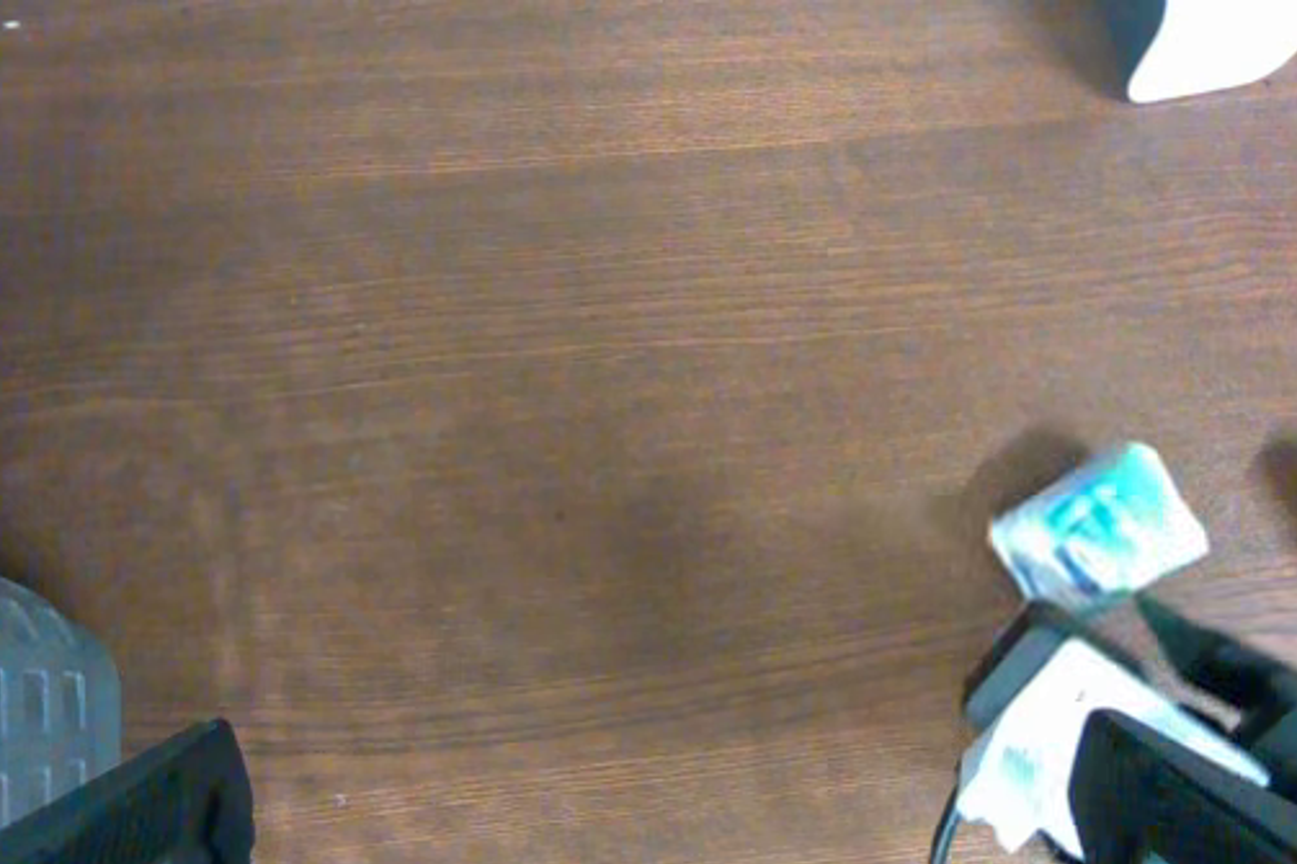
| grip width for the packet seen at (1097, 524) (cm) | 5.4 |
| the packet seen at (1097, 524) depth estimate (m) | 0.346 |
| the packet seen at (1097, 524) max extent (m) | 0.077 |
